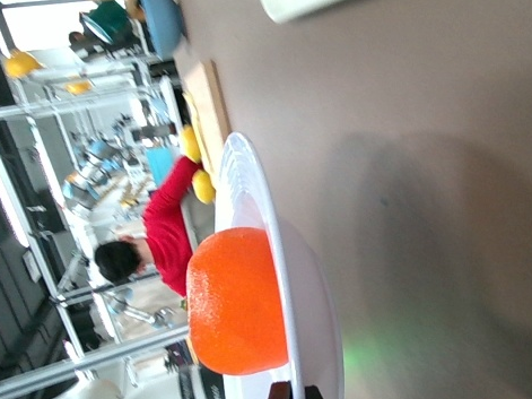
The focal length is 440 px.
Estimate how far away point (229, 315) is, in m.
0.180
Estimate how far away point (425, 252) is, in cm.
22.8
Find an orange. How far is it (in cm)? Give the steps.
Position in the image: (233, 294)
Edge pixels: (224, 231), (242, 374)
Apparent size = √((242 − 224)² + (374 − 231)²) = 144 px
Real size ≈ 6.3 cm
Depth = focal length × real size ÷ apparent size = 440 × 6.3 ÷ 144 = 19.2 cm
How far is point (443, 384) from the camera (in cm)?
24.7
